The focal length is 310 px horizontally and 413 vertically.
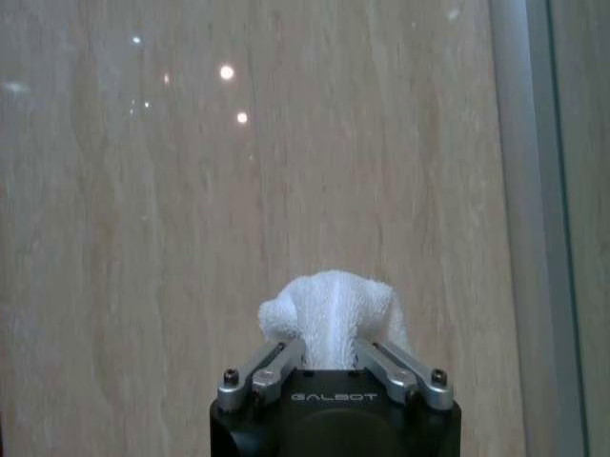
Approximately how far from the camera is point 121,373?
0.274m

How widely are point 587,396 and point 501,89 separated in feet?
0.740

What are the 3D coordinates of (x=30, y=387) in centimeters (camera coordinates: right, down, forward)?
(-24.4, 10.1, 26.6)

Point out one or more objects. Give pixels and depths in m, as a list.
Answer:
- beige tiled wall (191, 210): 0.283 m
- towel (330, 312): 0.176 m

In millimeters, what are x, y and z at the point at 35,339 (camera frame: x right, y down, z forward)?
(-241, 70, 268)

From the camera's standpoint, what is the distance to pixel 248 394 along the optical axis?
129mm

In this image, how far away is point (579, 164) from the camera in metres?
0.274

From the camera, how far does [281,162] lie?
29.2cm

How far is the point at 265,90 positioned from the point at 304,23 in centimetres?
6.3

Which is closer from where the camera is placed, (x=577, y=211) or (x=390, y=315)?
(x=390, y=315)

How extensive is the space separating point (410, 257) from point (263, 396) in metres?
0.213

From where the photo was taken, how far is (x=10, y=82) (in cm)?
27.2

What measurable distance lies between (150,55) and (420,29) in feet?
0.859

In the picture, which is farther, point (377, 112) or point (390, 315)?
point (377, 112)

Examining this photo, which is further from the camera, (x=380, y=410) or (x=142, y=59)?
(x=142, y=59)

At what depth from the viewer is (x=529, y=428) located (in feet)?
0.990

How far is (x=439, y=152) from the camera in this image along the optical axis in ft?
1.004

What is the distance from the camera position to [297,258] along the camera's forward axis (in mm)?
291
